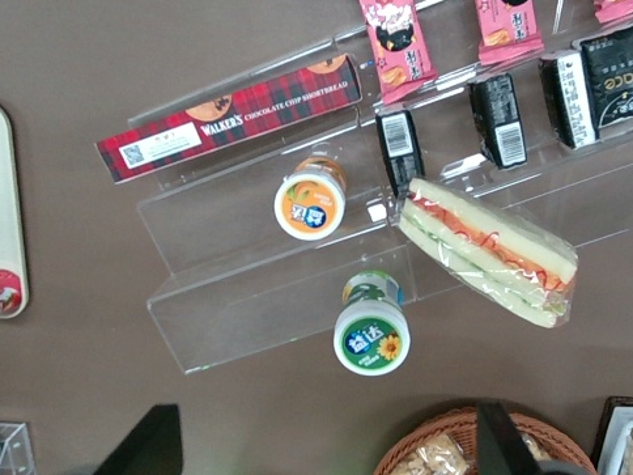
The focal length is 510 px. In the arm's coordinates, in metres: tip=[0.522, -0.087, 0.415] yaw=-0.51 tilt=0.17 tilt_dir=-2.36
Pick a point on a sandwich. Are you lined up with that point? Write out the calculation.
Sandwich: at (523, 267)
Where the gripper would land: (374, 177)
Gap right in the picture ≈ 0.106 m
Gap up in the picture ≈ -0.024 m
Picture right, in the arm's axes = (cos(yaw), sin(yaw)) = (cos(-0.51), sin(-0.51)) = (0.873, -0.488)
Picture up, in the arm's axes = (-sin(yaw), cos(yaw)) = (0.488, 0.873)
Move = gap right · picture right + gap up · picture up = 0.106 · (0.873, -0.488) + (-0.024) · (0.488, 0.873) = (0.081, -0.073) m
New position = tip + move = (0.522, -0.087) + (0.081, -0.073) = (0.603, -0.160) m
Distance to move = √(0.081² + (-0.073)²) = 0.109 m
Lined up (within 0.02 m)? 0.109 ≥ 0.02, so no
